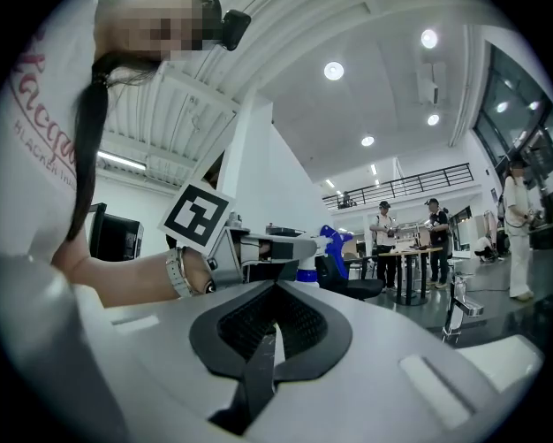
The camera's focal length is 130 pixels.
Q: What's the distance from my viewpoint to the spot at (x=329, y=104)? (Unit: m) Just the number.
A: 3.14
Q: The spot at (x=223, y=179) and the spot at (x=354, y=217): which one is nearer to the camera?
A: spot at (x=223, y=179)
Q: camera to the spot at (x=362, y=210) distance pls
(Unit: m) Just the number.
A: 4.69
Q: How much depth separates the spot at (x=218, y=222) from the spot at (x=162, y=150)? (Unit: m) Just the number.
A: 1.77
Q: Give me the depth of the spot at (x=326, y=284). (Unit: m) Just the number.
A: 1.23
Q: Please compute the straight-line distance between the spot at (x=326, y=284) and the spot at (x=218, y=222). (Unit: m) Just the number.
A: 1.39
